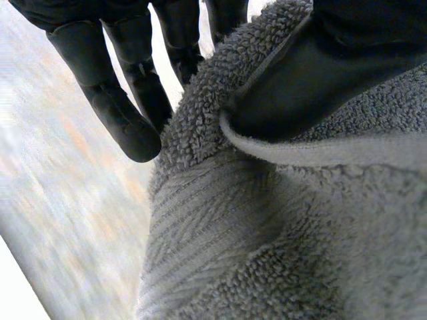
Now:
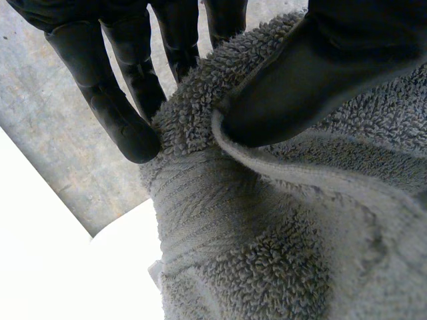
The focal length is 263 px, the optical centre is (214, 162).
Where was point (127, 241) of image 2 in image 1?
out of view
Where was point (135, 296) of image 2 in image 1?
out of view
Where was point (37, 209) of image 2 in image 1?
out of view
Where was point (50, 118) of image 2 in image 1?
[105, 303]
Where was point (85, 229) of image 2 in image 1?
out of view
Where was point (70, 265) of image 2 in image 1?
out of view
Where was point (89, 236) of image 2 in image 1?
out of view
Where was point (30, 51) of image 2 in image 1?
[92, 230]
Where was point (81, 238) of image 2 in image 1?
out of view
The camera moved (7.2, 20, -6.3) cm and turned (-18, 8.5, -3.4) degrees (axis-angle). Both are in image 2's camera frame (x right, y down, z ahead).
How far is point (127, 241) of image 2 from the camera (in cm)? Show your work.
Same point in image 1: out of view, so can't triangulate
Depth by eye ≈ 51.6 cm
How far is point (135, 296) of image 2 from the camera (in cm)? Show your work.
Same point in image 1: out of view, so can't triangulate
Depth by eye ≈ 35.6 cm
